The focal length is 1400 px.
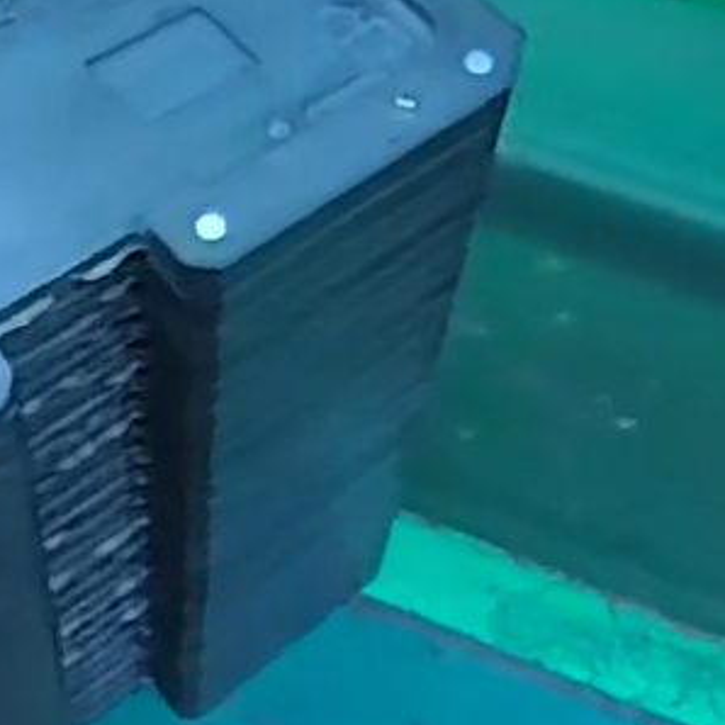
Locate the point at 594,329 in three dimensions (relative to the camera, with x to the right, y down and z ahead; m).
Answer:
(0.104, -0.016, 0.643)

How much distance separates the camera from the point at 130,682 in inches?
19.63

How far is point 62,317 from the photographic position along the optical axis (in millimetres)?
293

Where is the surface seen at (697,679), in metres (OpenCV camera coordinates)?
(0.120, 0.113, 0.538)

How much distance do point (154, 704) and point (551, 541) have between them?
0.557 ft

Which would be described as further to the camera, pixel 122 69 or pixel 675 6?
pixel 675 6

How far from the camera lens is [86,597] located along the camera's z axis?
418 millimetres

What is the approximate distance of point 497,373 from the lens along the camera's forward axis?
61.4 cm

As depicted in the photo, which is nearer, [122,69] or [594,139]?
[122,69]

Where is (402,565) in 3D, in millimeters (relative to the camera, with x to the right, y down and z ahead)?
(15, 76, 555)

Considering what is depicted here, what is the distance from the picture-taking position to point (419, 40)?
0.323 m

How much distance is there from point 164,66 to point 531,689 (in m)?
0.306

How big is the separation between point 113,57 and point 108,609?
7.39 inches

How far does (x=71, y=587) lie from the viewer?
40.3 centimetres

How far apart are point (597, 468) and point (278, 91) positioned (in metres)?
0.333

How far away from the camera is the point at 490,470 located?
585 millimetres

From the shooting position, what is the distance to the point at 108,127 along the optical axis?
29.9 cm

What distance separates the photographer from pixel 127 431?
357 millimetres

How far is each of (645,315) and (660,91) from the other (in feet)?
0.493

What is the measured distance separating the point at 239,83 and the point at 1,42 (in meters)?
0.056
